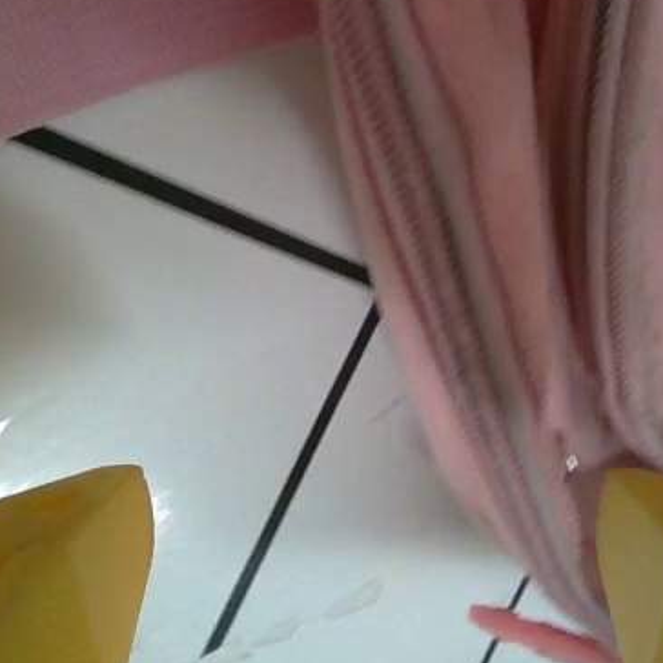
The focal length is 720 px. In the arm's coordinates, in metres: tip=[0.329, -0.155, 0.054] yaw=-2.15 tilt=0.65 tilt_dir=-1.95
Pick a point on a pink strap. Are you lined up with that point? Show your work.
Pink strap: pixel (17, 17)
Spot straight below the gripper: (220, 365)
Gap right in the picture ~ -0.025 m
Gap up in the picture ~ 0.060 m
Picture right, in the arm's axes = (cos(yaw), sin(yaw)) = (cos(-2.15), sin(-2.15)) = (-0.547, -0.837)
Picture up, in the arm's axes = (-sin(yaw), cos(yaw)) = (0.837, -0.547)
Move = gap right * picture right + gap up * picture up = -0.025 * (-0.547, -0.837) + 0.060 * (0.837, -0.547) = (0.064, -0.012) m
New position = tip + move = (0.329, -0.155) + (0.064, -0.012) = (0.393, -0.167) m
Distance to move = sqrt(0.064**2 + (-0.012)**2) = 0.065 m
Lined up (within 0.02 m)? 0.065 >= 0.02, so no
